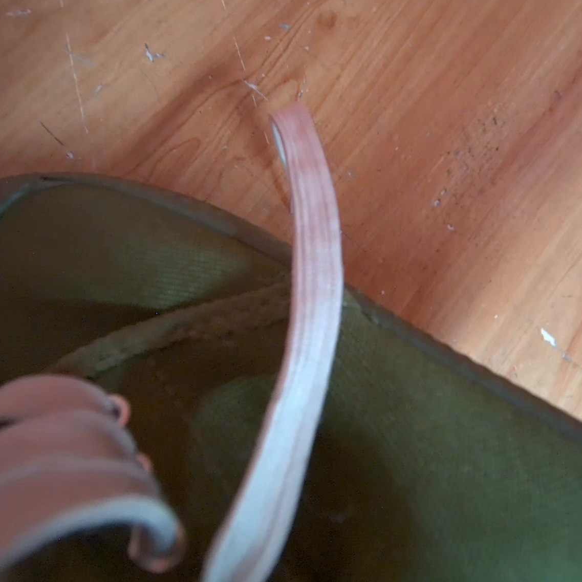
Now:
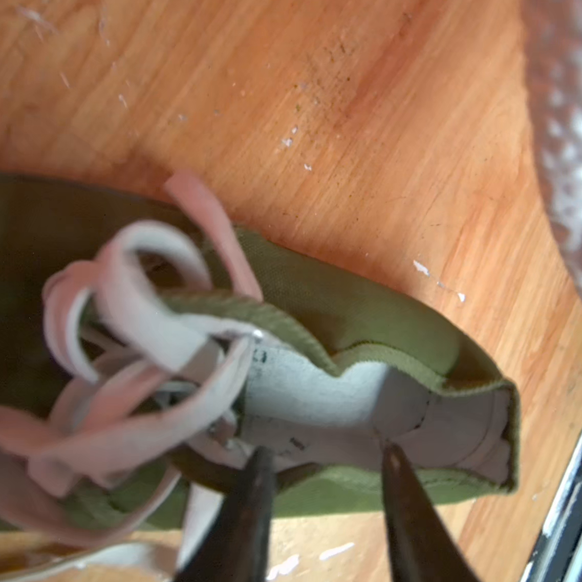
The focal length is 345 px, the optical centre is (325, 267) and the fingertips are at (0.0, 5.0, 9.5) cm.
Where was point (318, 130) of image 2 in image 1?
[464, 194]
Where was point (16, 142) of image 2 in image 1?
[223, 184]
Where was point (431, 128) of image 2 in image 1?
[571, 200]
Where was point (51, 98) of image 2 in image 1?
[254, 152]
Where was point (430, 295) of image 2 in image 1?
[555, 366]
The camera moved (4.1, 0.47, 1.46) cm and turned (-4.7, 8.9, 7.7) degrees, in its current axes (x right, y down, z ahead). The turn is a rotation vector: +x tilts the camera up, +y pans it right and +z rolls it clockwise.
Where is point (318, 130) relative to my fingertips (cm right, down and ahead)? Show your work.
Match in image 1: (464, 194)
Lens distortion: small
Corrected for the turn = (464, 194) rotated by (4.7, -8.9, -7.7) degrees = (395, 154)
Parallax in x = 395 - 318 = 77 px
Pixels from centre = 395 - 325 = 70 px
Depth = (focal length * move right - pixels from centre * move ahead) / parallax = (345 * 4.1 - 70 * 1.46) / 77 = (1414.5 - 102.2) / 77 = 1312.3 / 77 = 17.0 cm
Right of the camera ≈ -0.3 cm
Down from the camera ≈ -6.3 cm
From the fingertips = (right, down, depth) - fingertips = (-0.3, -6.3, 17.0) - (0.0, 5.0, 9.5) = (-0.3, -11.3, 7.5) cm
Between the fingers? no
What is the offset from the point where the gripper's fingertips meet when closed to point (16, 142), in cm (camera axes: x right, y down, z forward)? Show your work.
Match in image 1: (223, 184)
Lens distortion: small
Corrected for the turn = (223, 184) rotated by (4.7, -8.9, -7.7) degrees = (145, 167)
Parallax in x = 145 - 16 = 129 px
Pixels from centre = 145 - 325 = -180 px
Depth = (focal length * move right - pixels from centre * move ahead) / parallax = (345 * 4.1 - (-180) * 1.46) / 129 = (1414.5 - (-262.8)) / 129 = 1677.3 / 129 = 13.0 cm
Right of the camera ≈ -11.7 cm
Down from the camera ≈ -4.4 cm
From the fingertips = (right, down, depth) - fingertips = (-11.7, -4.4, 13.0) - (0.0, 5.0, 9.5) = (-11.7, -9.4, 3.5) cm
Between the fingers? no
